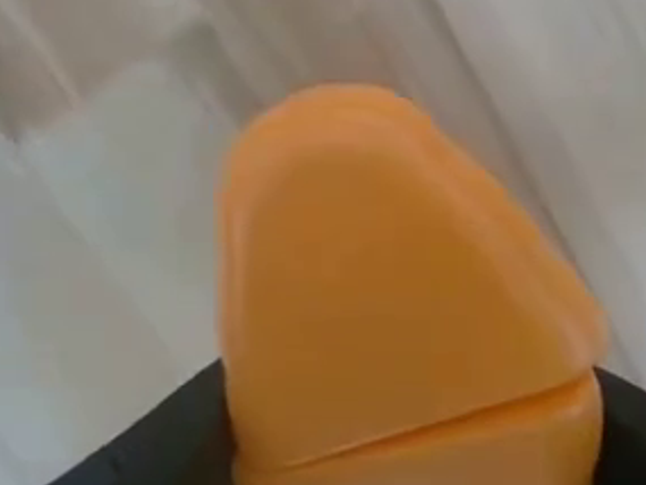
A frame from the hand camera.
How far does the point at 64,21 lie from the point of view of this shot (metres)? I'd say 0.132 metres.
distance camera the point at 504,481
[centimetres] Close to 8.5 centimetres.
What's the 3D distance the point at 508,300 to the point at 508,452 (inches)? It's about 0.7 inches.
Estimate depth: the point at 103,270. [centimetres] The depth is 14.5 centimetres.
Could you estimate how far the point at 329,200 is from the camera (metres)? Depth: 0.086 metres.
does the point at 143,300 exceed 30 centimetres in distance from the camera no
